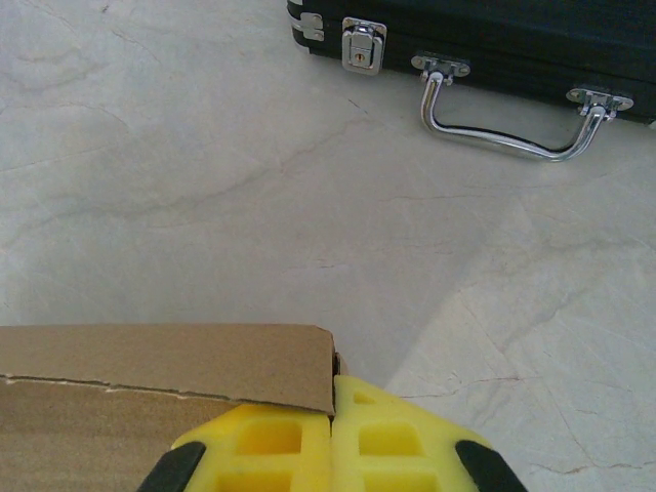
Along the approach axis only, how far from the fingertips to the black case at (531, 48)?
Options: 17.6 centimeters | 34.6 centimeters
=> 17.6 centimeters
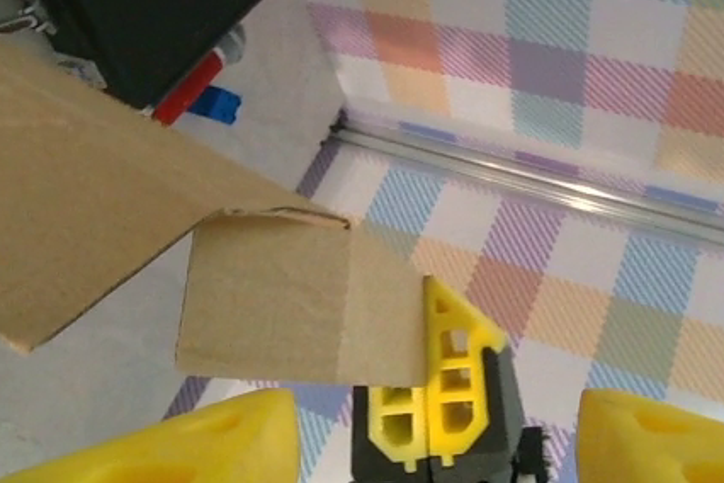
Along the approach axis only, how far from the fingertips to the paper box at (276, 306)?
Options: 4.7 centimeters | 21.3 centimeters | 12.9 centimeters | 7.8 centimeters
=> 4.7 centimeters
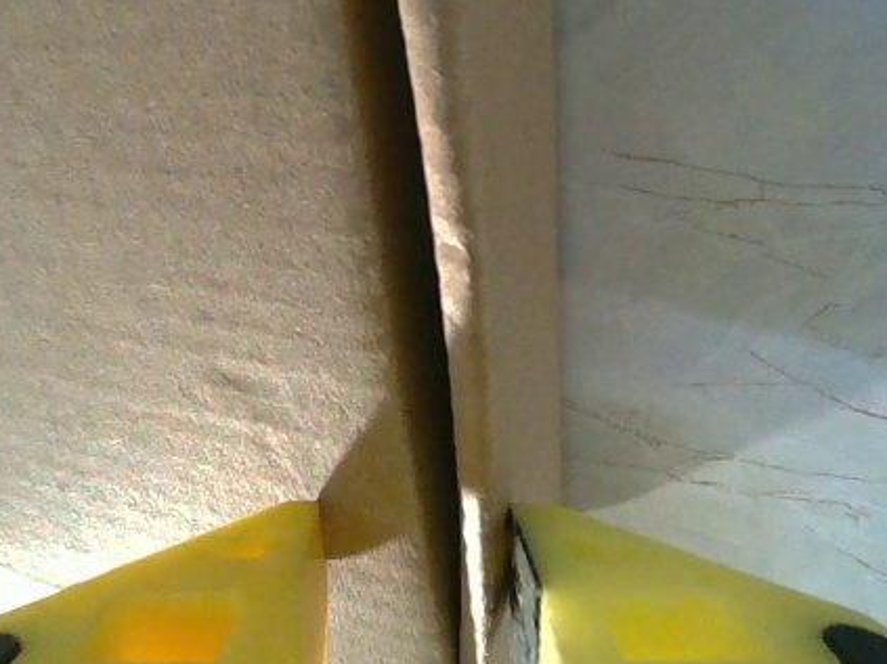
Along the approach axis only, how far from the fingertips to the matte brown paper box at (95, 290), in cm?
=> 2.3 centimeters
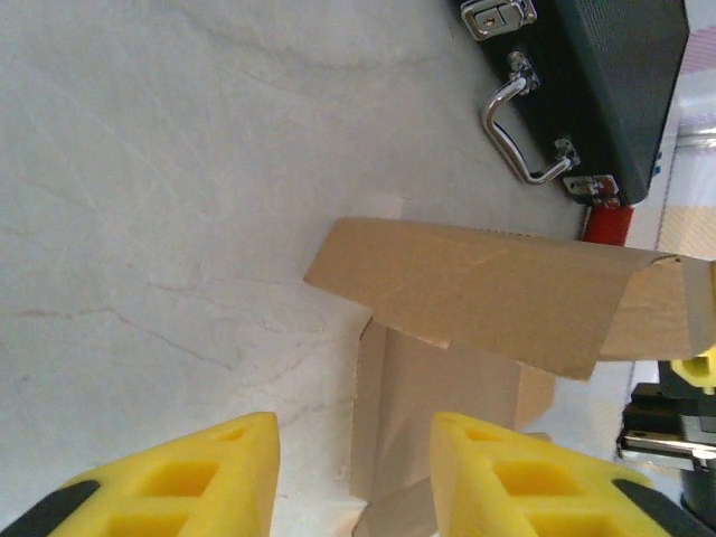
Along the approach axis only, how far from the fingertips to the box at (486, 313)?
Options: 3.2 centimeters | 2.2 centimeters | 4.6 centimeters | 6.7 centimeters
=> 6.7 centimeters
